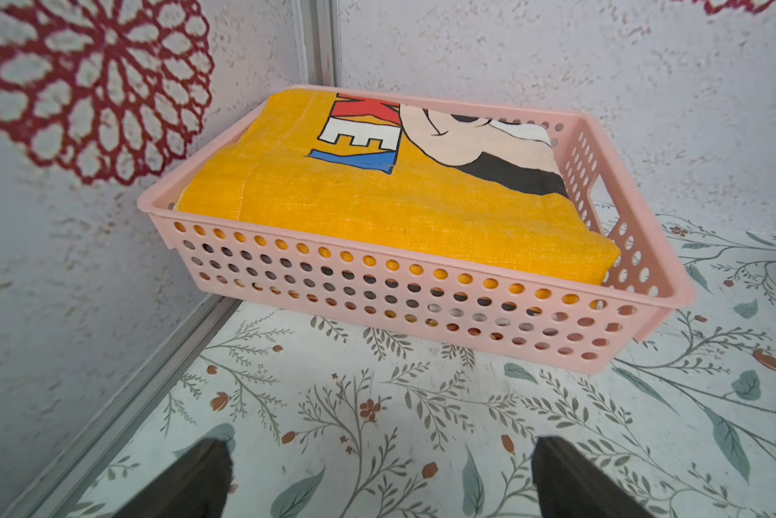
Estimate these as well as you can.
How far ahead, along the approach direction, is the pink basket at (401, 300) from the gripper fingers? 121 mm.
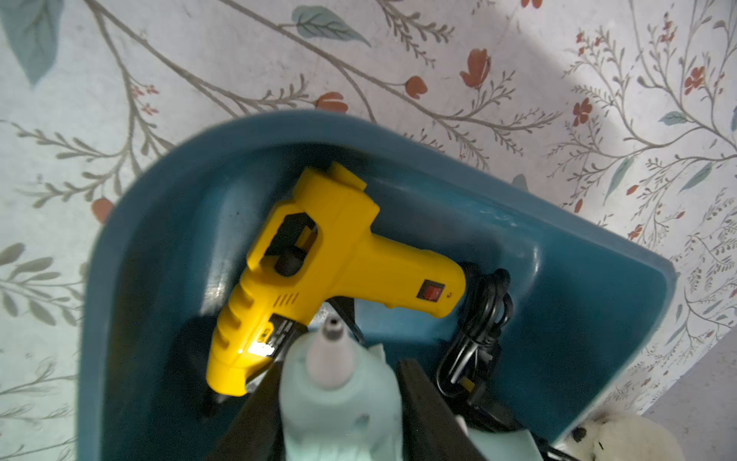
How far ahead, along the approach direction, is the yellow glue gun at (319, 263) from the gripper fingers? 18 mm.
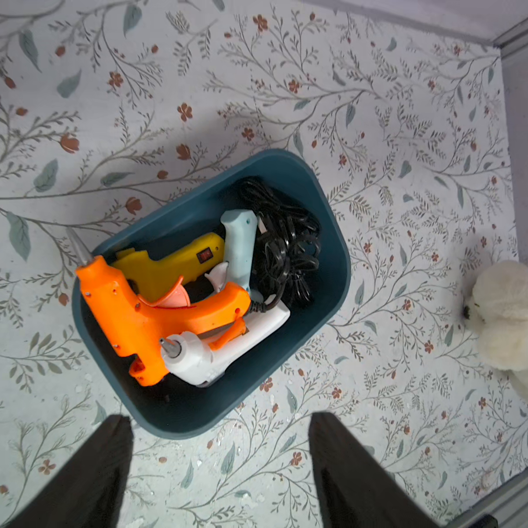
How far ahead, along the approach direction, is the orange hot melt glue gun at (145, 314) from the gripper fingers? 112 mm.
